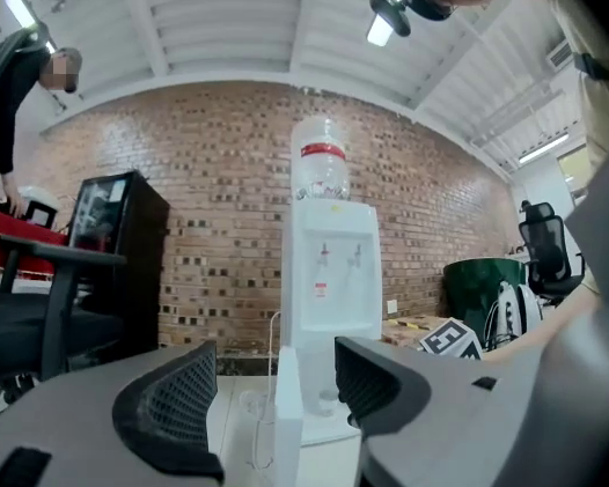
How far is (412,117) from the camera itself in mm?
1849

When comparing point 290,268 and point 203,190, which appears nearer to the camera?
point 290,268

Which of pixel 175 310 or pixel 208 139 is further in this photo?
pixel 208 139

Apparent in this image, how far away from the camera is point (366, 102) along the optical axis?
1.648 meters

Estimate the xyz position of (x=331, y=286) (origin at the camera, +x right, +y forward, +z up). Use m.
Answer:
(0.086, 0.533, -0.132)

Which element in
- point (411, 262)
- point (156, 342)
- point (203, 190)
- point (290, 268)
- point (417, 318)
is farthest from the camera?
point (411, 262)

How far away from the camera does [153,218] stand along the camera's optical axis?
2.400ft

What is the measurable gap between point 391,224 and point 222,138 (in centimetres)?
146.4

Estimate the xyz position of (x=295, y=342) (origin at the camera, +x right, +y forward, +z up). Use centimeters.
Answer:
(-1.9, 44.4, -27.8)

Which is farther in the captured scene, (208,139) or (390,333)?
(208,139)

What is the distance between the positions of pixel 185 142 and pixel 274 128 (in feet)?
2.290

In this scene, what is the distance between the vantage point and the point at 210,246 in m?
0.955

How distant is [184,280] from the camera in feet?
2.857

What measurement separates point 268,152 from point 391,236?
1.134 m

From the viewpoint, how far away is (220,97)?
3.924 ft

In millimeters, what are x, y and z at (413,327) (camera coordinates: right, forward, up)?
(668, 909, -490)

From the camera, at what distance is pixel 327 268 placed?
538 mm

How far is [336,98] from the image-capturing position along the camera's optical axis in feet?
5.017

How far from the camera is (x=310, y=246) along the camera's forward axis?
0.523 metres

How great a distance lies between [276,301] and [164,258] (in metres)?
0.741

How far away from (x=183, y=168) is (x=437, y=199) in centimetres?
227.6

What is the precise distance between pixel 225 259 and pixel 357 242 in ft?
2.508

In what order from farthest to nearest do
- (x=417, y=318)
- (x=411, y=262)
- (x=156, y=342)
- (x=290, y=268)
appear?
1. (x=411, y=262)
2. (x=417, y=318)
3. (x=156, y=342)
4. (x=290, y=268)
